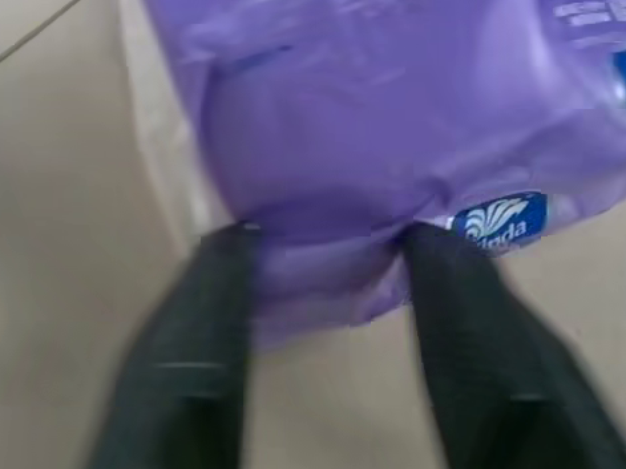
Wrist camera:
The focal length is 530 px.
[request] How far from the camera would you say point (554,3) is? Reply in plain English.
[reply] Point (554,3) sits 4.0 in from the camera.
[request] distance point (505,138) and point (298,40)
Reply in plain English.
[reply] In the real scene, point (505,138) and point (298,40) are separated by 1.6 in, point to point.
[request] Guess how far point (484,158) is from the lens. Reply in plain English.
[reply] Looking through the camera, point (484,158) is about 3.8 in away.
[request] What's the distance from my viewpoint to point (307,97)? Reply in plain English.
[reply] Seen from the camera, point (307,97) lies at a depth of 3.5 in.
